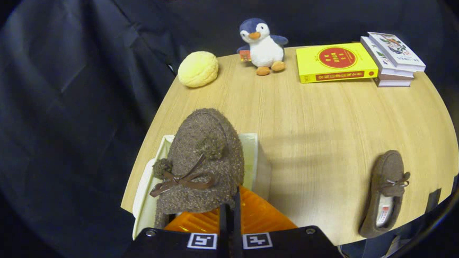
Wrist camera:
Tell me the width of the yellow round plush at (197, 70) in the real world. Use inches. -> about 5.9 inches
